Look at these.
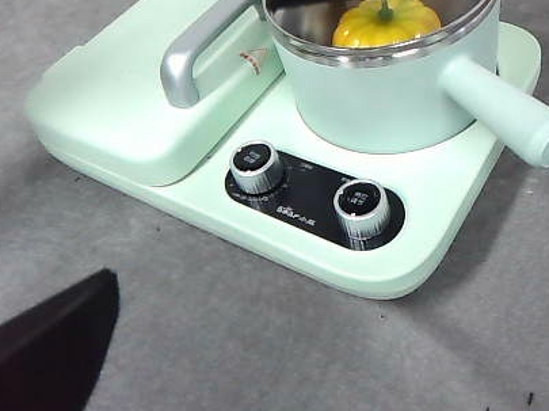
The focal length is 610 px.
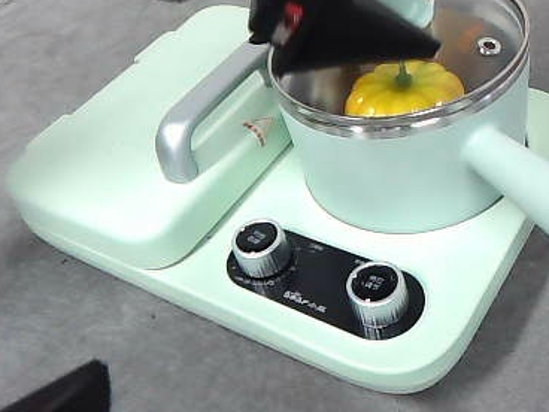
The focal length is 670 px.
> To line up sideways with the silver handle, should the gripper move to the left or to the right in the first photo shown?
Left.
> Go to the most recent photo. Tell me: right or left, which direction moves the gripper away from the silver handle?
Right.
